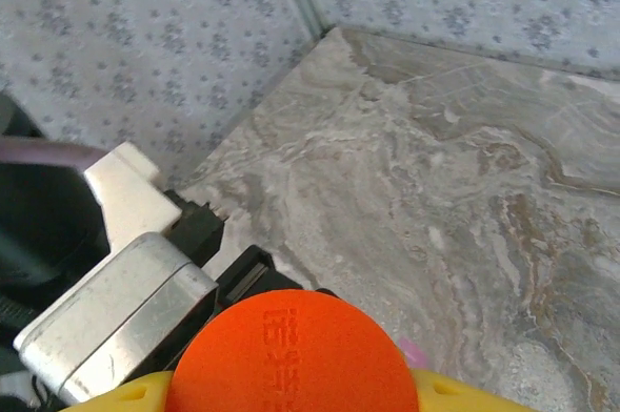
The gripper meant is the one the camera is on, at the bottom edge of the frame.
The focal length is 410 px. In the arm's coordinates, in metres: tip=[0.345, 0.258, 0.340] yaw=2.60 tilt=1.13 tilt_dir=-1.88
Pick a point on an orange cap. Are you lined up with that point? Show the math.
Orange cap: pixel (291, 397)
Spot straight below the gripper: (289, 395)
Error right in the picture ≈ 0.008 m
Error up in the picture ≈ -0.006 m
Picture right, in the arm's axes = (cos(yaw), sin(yaw)) = (cos(2.60), sin(2.60)) = (-0.857, 0.516)
Picture up, in the arm's axes = (-sin(yaw), cos(yaw)) = (-0.516, -0.857)
Move = error right × picture right + error up × picture up = 0.008 × (-0.857, 0.516) + (-0.006) × (-0.516, -0.857) = (-0.004, 0.009) m
New position = tip + move = (0.345, 0.258) + (-0.004, 0.009) = (0.341, 0.267) m
Length of the move = √((-0.004)² + 0.009²) = 0.010 m
Lined up (within 0.02 m)? 0.010 < 0.02, so yes
